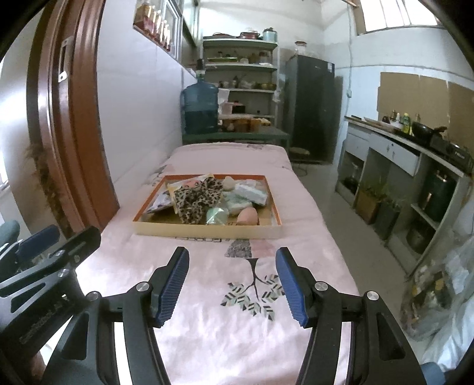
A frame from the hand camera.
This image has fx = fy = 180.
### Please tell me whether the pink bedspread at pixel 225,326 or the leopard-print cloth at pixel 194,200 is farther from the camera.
the leopard-print cloth

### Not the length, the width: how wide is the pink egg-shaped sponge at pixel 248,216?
1.6 in wide.

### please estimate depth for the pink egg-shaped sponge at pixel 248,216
14.0 in from the camera.

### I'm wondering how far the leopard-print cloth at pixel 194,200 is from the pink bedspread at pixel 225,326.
Approximately 9.8 in.

